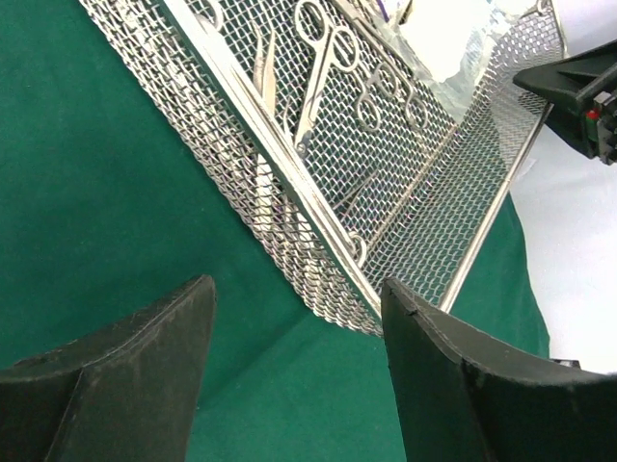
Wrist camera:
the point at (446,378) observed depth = 3.0 inches
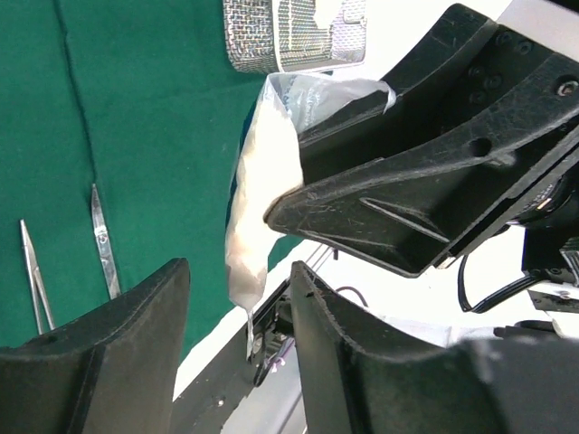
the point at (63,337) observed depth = 2.8 inches
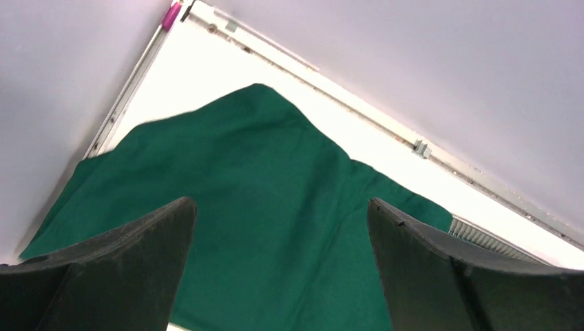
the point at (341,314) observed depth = 16.1 inches
